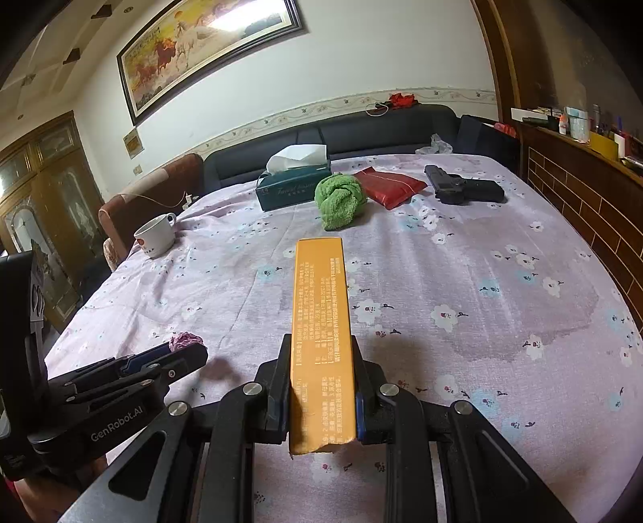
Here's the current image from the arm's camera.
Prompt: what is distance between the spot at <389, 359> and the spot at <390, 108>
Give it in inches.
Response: 58.9 inches

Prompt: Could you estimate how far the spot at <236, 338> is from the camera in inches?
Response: 8.4 inches

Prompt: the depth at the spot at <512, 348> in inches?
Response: 5.2 inches

